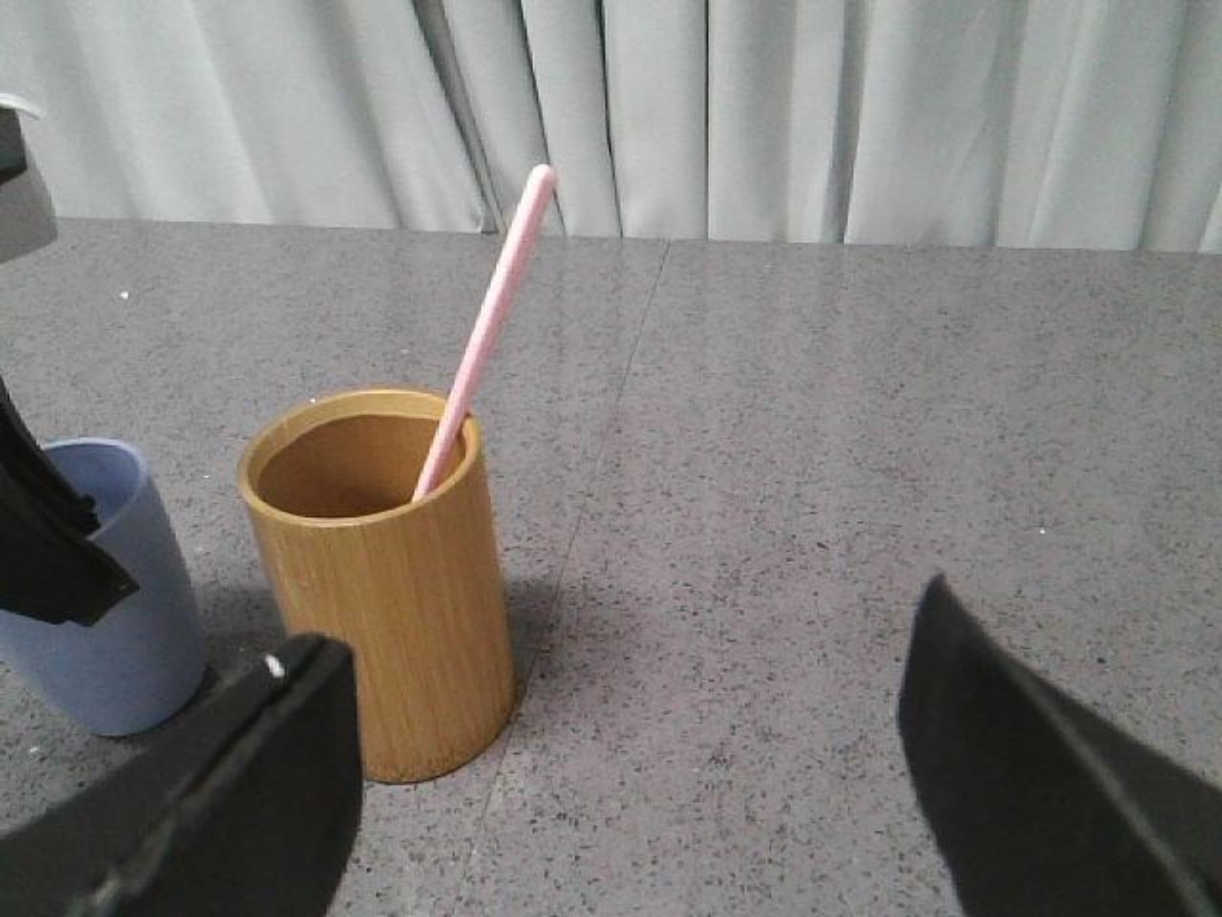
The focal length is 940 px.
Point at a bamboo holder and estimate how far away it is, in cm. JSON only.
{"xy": [388, 574], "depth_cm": 30.5}
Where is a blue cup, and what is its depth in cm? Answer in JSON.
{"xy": [125, 673], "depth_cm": 36.3}
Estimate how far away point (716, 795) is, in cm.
35.4
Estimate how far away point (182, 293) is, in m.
0.731
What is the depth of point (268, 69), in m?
0.750
